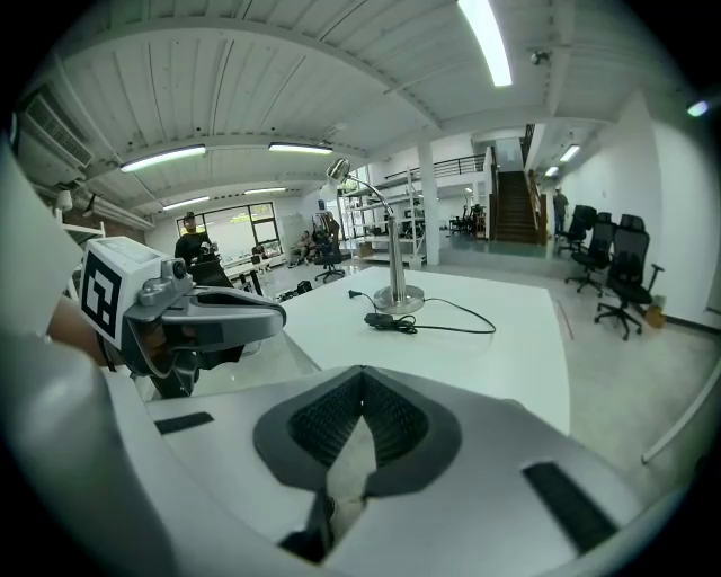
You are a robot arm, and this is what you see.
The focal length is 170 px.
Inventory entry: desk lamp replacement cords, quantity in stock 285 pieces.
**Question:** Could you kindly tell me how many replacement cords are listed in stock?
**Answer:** 285 pieces

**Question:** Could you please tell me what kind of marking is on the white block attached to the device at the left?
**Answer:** A black-and-white square fiducial marker

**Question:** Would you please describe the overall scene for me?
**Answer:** This is a bright, spacious indoor workspace with white walls, ceiling lights and a staircase in the background. A white table holds a metallic lamp with a black cord, and several black office chairs stand to the right. A few people can be seen farther back, and gripper parts fill the foreground.

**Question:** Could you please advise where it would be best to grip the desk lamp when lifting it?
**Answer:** By its sturdy upright stem

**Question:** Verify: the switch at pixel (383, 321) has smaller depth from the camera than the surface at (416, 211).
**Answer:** Yes.

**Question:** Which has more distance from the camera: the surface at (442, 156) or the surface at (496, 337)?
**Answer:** surface at (442, 156)

